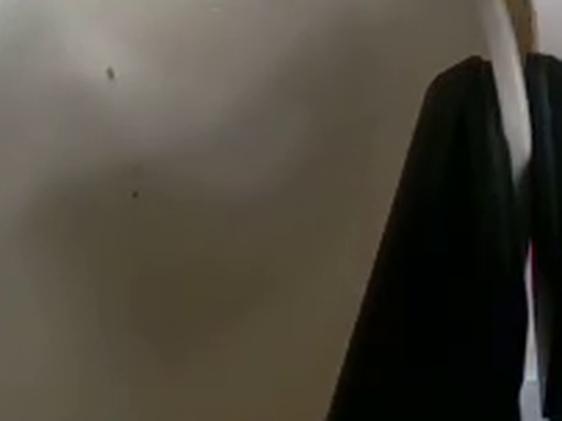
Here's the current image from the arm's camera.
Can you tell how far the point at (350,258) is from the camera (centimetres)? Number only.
17.7

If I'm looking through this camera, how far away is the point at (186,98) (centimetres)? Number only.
19.4

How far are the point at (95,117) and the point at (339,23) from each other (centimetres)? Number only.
5.8

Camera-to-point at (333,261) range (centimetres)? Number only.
17.9

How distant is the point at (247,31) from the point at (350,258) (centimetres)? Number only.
5.0

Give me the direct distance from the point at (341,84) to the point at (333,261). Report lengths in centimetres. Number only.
3.4

